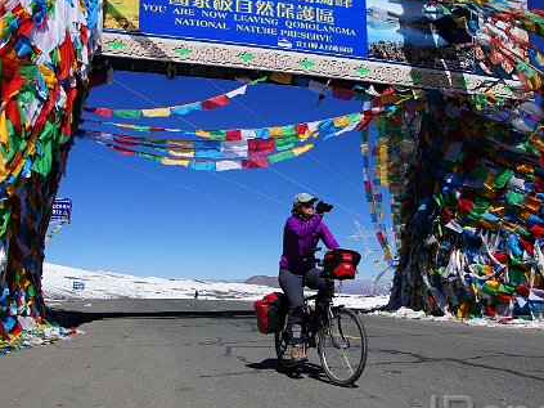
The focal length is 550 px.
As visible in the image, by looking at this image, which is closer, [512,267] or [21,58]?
[21,58]

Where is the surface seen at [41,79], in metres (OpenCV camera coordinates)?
(-3.71, -2.02, 9.12)

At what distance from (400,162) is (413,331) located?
34.6 ft

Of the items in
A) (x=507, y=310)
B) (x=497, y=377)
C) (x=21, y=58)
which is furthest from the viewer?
(x=507, y=310)

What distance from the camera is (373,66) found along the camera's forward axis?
14.3 metres

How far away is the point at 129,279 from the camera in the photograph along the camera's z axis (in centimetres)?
5576

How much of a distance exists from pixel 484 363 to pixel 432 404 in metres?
2.18

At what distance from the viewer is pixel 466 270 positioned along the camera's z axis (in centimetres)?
1443

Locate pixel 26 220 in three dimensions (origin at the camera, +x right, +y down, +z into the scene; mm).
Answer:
(-4287, 291, 9925)

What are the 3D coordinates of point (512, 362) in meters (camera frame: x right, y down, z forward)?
(2.68, 1.76, 6.07)

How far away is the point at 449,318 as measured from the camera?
14506 millimetres

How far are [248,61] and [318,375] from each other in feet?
31.8

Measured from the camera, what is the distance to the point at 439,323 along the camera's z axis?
1316 cm

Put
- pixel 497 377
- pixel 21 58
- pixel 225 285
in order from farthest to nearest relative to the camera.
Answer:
pixel 225 285
pixel 21 58
pixel 497 377

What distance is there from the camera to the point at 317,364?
6.36 m

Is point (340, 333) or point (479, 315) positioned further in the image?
point (479, 315)

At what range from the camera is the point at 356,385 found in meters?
5.03

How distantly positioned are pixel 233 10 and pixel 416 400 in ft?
38.3

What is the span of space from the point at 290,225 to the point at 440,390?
2.13 m

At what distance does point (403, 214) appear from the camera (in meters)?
18.9

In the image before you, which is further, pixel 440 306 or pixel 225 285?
pixel 225 285

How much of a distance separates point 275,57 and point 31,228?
7044mm

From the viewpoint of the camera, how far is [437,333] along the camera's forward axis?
9959mm
